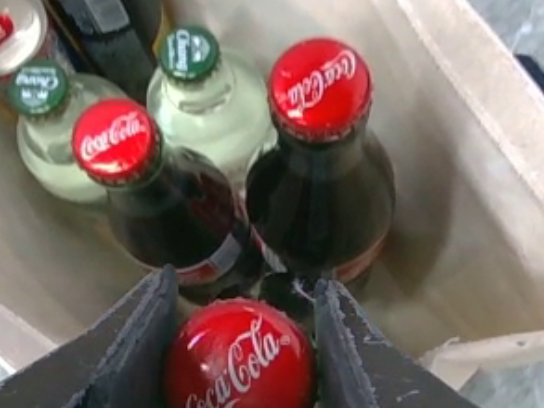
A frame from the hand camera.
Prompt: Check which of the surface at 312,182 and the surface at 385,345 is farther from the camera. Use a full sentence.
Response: Depth comparison of the surface at 312,182 and the surface at 385,345: the farther is the surface at 312,182.

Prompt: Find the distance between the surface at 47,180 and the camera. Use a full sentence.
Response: The distance between the camera and the surface at 47,180 comes out to 0.365 meters.

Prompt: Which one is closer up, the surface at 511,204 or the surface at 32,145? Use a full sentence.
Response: From the camera's viewpoint, the closer of the surface at 511,204 and the surface at 32,145 is the surface at 511,204.

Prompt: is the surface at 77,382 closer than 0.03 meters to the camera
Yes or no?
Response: No.

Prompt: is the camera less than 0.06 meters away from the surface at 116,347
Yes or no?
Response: No.

